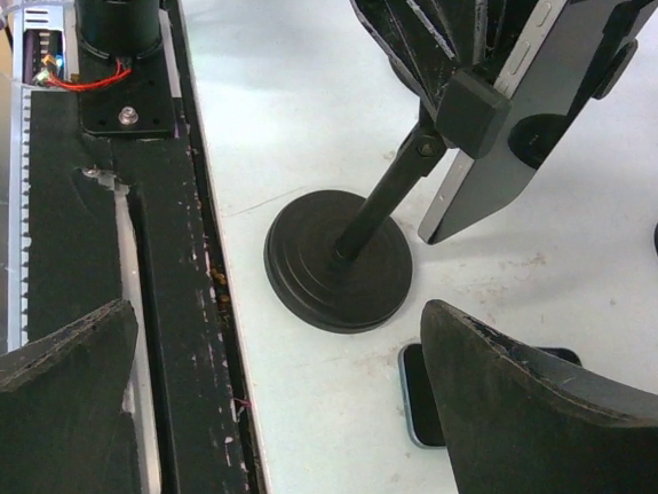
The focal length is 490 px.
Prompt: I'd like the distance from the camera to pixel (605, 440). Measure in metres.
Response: roughly 0.068 metres

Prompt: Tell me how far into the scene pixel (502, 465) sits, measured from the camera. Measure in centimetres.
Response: roughly 9.8 centimetres

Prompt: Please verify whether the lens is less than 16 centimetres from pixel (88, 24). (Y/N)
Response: N

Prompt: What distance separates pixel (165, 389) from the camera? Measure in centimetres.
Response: roughly 29.4 centimetres

